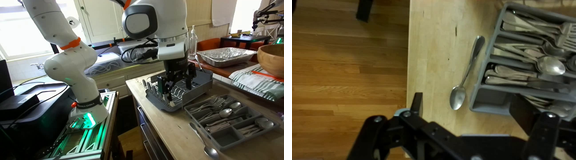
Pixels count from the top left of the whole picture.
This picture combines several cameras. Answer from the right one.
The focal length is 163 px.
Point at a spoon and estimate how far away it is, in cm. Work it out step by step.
Location: (466, 74)
Edges: (453, 109), (478, 35)
Size in pixels = √((478 − 453)² + (109 − 35)²) = 78 px
Real size ≈ 19.4 cm
Depth = focal length × real size / size in pixels = 163 × 19.4 / 78 = 40.5 cm
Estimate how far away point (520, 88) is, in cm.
40.9
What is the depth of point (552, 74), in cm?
38.8
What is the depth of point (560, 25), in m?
0.35
